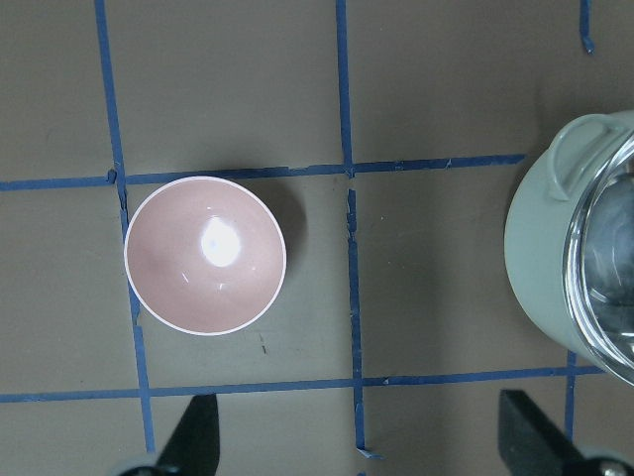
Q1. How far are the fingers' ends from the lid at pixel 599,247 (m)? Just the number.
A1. 0.394

